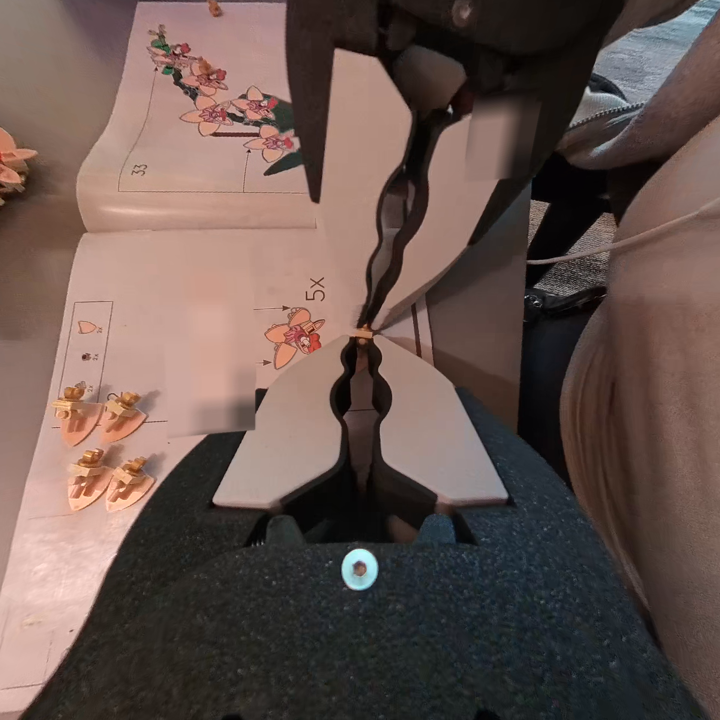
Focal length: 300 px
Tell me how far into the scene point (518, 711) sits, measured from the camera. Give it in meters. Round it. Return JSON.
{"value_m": 0.04}
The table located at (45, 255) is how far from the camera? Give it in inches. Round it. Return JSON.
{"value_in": 6}
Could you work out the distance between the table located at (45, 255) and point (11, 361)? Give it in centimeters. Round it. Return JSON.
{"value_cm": 6}
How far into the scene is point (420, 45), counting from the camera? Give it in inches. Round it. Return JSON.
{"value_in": 4}
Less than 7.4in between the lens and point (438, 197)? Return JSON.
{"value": true}
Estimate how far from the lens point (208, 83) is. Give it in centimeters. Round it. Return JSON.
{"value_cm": 19}
